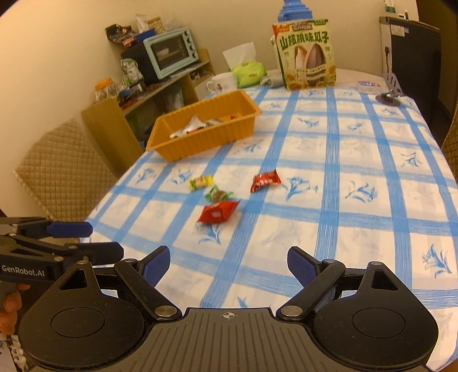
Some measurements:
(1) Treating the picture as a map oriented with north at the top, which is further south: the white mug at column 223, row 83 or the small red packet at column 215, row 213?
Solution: the small red packet
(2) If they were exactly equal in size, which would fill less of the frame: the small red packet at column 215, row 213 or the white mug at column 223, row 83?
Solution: the white mug
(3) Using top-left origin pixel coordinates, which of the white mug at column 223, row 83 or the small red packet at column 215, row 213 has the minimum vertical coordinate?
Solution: the white mug
